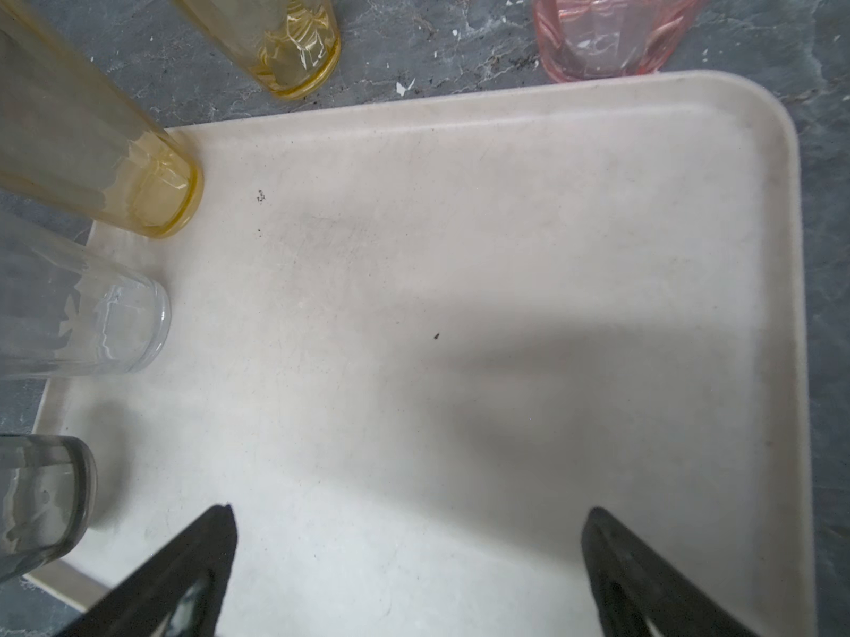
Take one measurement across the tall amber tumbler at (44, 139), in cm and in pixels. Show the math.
Actual size ~ 6.8 cm
Edges: (25, 194), (76, 53)
Size in pixels = sqrt((76 - 25)**2 + (194 - 53)**2) = 150 px
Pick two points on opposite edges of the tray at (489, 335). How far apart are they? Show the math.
Actual size ~ 30.4 cm
Edges: (159, 355), (805, 353)
Size in pixels = sqrt((805 - 159)**2 + (355 - 353)**2) = 646 px
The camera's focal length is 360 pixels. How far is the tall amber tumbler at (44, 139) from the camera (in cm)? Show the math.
Depth = focal length * actual size / size in pixels = 360 * 6.8 / 150 = 16.3 cm
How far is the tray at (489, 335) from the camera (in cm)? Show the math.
Depth = focal length * actual size / size in pixels = 360 * 30.4 / 646 = 16.9 cm
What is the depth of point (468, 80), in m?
0.20
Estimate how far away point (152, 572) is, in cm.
7.1
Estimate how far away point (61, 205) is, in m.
0.19
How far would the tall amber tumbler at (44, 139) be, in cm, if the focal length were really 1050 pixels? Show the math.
Depth = focal length * actual size / size in pixels = 1050 * 6.8 / 150 = 47.6 cm
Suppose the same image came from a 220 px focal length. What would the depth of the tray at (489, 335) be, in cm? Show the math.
Depth = focal length * actual size / size in pixels = 220 * 30.4 / 646 = 10.4 cm
